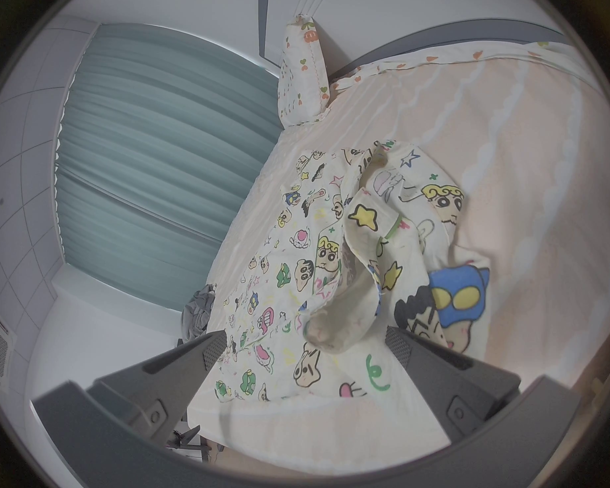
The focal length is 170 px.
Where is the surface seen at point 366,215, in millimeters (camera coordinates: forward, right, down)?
(124, 47, -22)

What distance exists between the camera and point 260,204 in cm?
67.8

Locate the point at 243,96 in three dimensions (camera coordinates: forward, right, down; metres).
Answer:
(1.099, -0.499, -1.218)

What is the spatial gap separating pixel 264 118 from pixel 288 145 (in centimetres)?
88.4

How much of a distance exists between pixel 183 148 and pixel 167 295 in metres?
2.004

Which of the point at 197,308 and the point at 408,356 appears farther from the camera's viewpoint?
the point at 197,308

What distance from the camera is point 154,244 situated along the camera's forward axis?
1.567 meters

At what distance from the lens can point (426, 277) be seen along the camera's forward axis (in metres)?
0.088

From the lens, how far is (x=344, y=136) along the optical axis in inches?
13.02

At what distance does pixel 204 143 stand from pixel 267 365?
1.663 m

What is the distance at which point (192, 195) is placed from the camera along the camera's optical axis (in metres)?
1.431

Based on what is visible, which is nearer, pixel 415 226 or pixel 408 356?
pixel 408 356

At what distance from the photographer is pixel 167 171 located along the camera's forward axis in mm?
1234

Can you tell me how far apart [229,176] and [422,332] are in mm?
1701

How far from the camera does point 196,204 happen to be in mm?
1491

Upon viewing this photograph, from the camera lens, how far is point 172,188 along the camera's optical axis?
1338mm

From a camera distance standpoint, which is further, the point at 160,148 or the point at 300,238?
the point at 160,148

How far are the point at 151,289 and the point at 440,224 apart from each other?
296.4 centimetres

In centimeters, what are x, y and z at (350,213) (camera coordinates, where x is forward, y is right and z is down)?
(12.9, 3.5, -2.3)

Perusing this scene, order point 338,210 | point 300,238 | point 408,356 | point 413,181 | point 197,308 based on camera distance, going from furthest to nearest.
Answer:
point 197,308, point 300,238, point 338,210, point 413,181, point 408,356

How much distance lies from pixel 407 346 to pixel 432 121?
0.797 ft

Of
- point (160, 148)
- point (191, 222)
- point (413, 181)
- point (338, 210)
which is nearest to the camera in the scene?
point (413, 181)

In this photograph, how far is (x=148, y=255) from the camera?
1606mm
